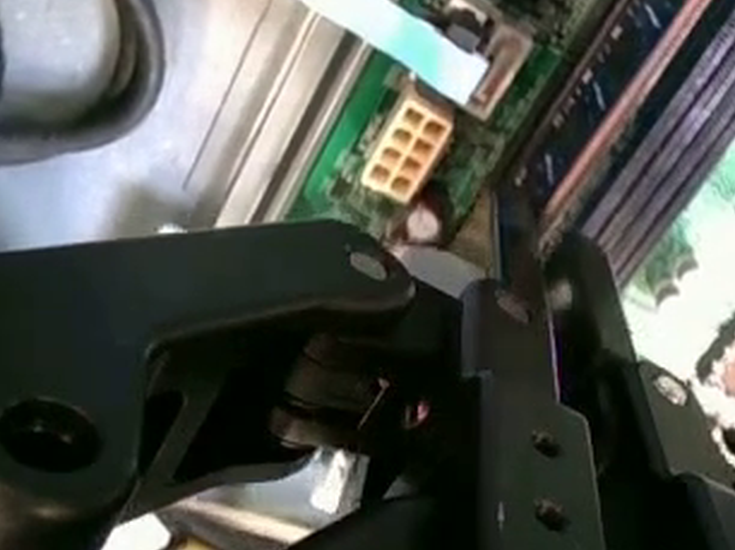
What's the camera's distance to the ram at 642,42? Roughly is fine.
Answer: 6 in
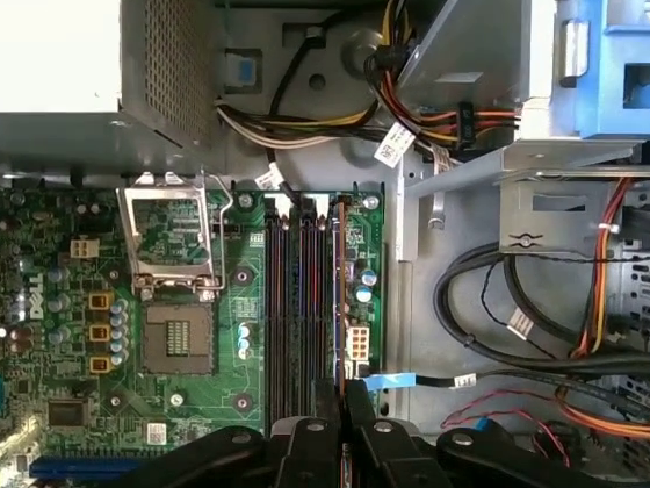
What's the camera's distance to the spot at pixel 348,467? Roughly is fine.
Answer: 5 in
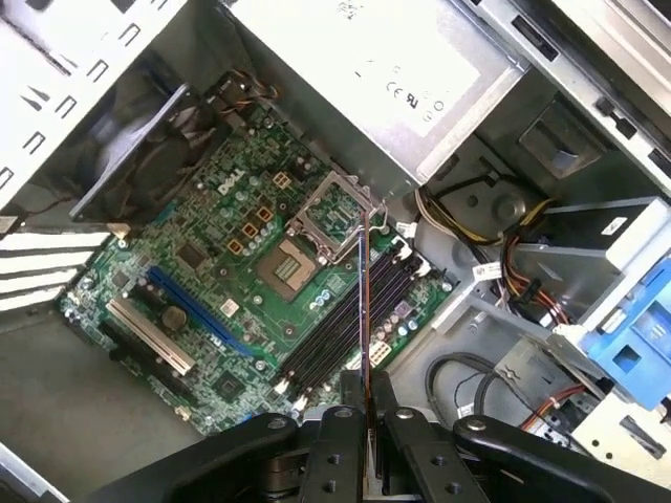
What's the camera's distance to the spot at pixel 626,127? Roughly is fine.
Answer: 8 in
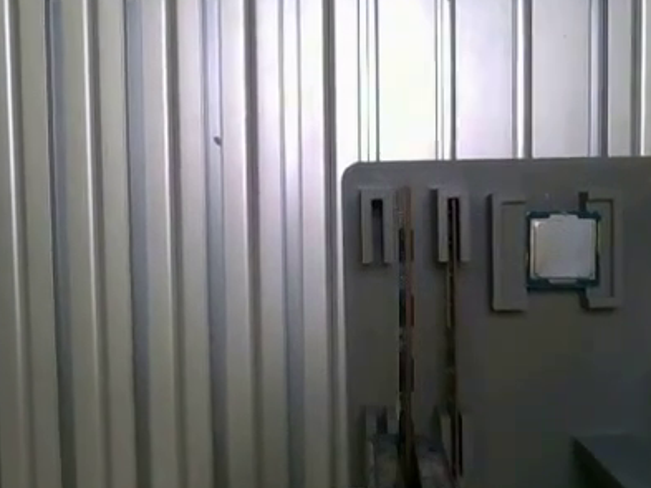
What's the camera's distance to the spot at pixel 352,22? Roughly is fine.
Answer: 13 in
